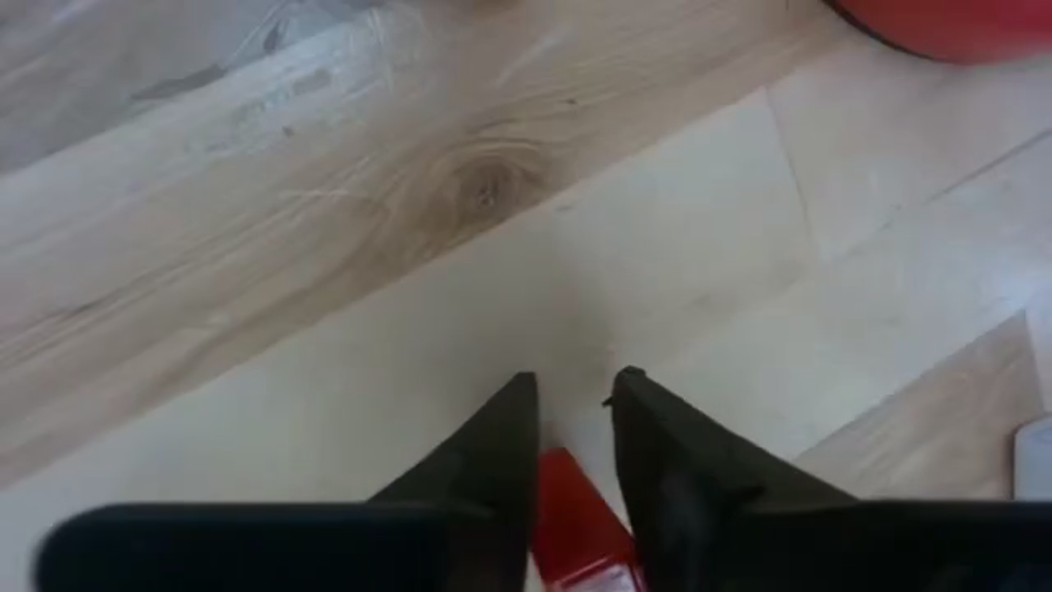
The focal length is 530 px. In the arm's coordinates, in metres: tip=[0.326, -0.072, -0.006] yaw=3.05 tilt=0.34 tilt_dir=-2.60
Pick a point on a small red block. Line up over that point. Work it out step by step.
Small red block: pixel (579, 530)
Going straight down, the gripper lands at: (565, 382)
Error right in the picture ≈ -0.006 m, after correcting for the viewing angle (in raw pixels, the point is right of the landing spot)
Error up in the picture ≈ -0.020 m
Picture right, in the arm's axes = (cos(yaw), sin(yaw)) = (cos(3.05), sin(3.05)) = (-0.996, 0.091)
Picture up, in the arm's axes = (-sin(yaw), cos(yaw)) = (-0.091, -0.996)
Move = error right · picture right + error up · picture up = -0.006 · (-0.996, 0.091) + (-0.020) · (-0.091, -0.996) = (0.008, 0.019) m
New position = tip + move = (0.326, -0.072) + (0.008, 0.019) = (0.334, -0.053) m
Length of the move = √(0.008² + 0.019²) = 0.021 m
Lined up already (within 0.02 m)? 0.021 ≥ 0.02, so no
